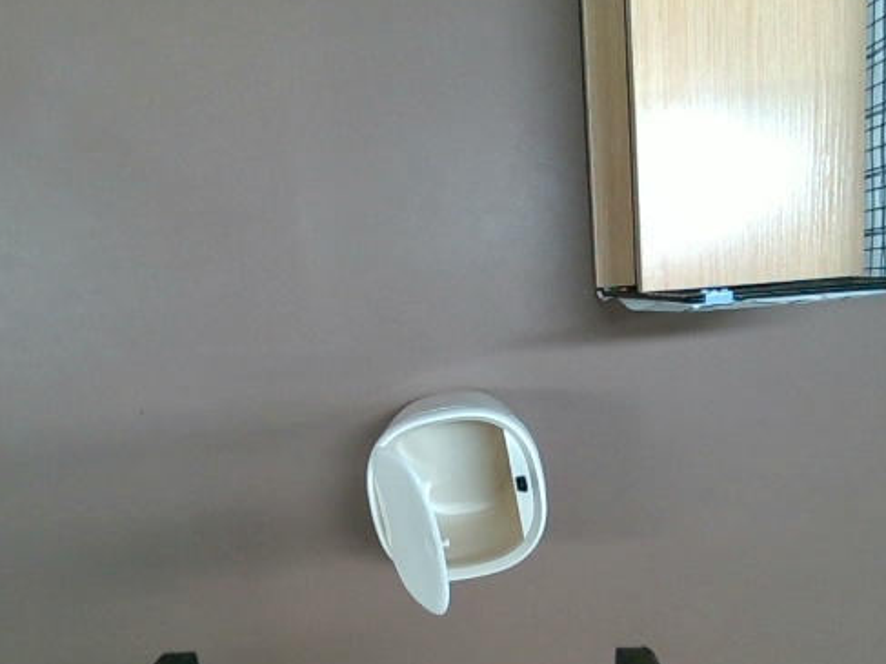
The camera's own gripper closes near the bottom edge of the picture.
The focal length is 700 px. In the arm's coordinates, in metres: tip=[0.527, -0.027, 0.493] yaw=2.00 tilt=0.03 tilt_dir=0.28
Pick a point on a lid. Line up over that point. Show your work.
Lid: pixel (417, 544)
Spot straight below the gripper: (454, 371)
Error right in the picture ~ -0.027 m
Error up in the picture ~ -0.111 m
Picture right, in the arm's axes = (cos(yaw), sin(yaw)) = (cos(2.00), sin(2.00)) = (-0.416, 0.909)
Picture up, in the arm's axes = (-sin(yaw), cos(yaw)) = (-0.909, -0.416)
Move = error right * picture right + error up * picture up = -0.027 * (-0.416, 0.909) + (-0.111) * (-0.909, -0.416) = (0.112, 0.022) m
Goal = tip + move = (0.527, -0.027) + (0.112, 0.022) = (0.639, -0.005) m
Length of the move = sqrt(0.112**2 + 0.022**2) = 0.114 m
Already lined up (within 0.02 m)? 0.114 >= 0.02, so no
